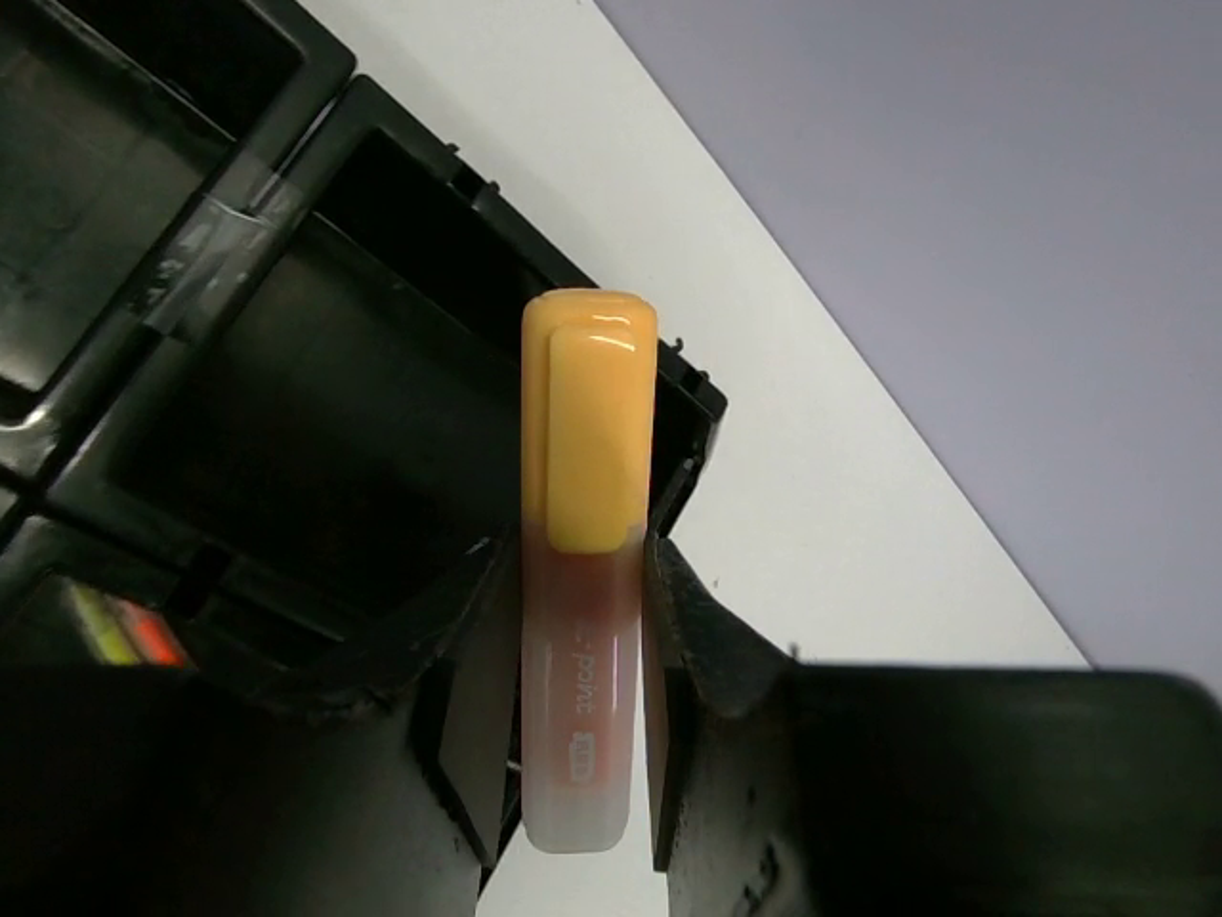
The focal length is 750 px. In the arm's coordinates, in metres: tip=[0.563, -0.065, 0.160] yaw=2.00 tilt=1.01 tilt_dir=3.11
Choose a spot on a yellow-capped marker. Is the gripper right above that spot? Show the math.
Yellow-capped marker: at (579, 631)
Where the gripper would land: (580, 549)
Gap right in the picture ~ -0.003 m
Gap up in the picture ~ -0.015 m
Picture right, in the arm's axes = (cos(yaw), sin(yaw)) = (cos(2.00), sin(2.00)) = (-0.416, 0.909)
Picture up, in the arm's axes = (-sin(yaw), cos(yaw)) = (-0.909, -0.416)
Move = gap right * picture right + gap up * picture up = -0.003 * (-0.416, 0.909) + (-0.015) * (-0.909, -0.416) = (0.015, 0.004) m
Goal = tip + move = (0.563, -0.065) + (0.015, 0.004) = (0.578, -0.061) m
Length of the move = sqrt(0.015**2 + 0.004**2) = 0.016 m
Lined up (within 0.02 m)? 0.016 < 0.02, so yes
